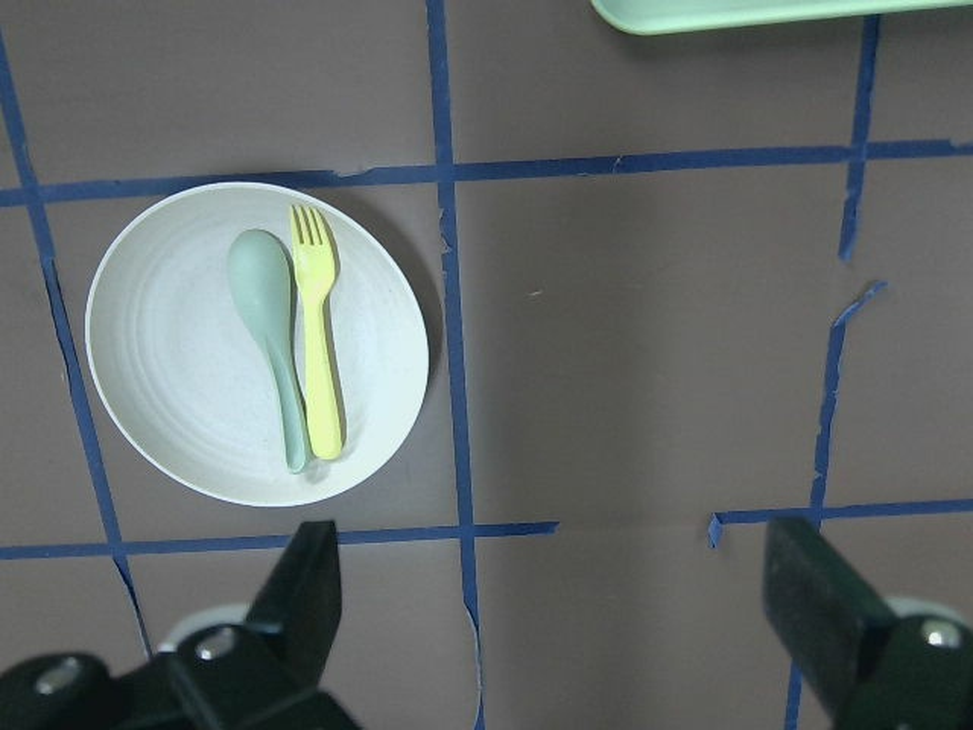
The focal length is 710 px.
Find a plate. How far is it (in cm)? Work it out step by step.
Location: (184, 384)
Endpoints: (133, 221), (379, 467)
Apparent size = √((379 - 133)² + (467 - 221)²) = 348 px
Physical size ≈ 20.1 cm
Depth = focal length × physical size / apparent size = 710 × 20.1 / 348 = 41.0 cm
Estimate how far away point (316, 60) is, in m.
0.391
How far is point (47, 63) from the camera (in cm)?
38.8
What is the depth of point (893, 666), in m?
0.094
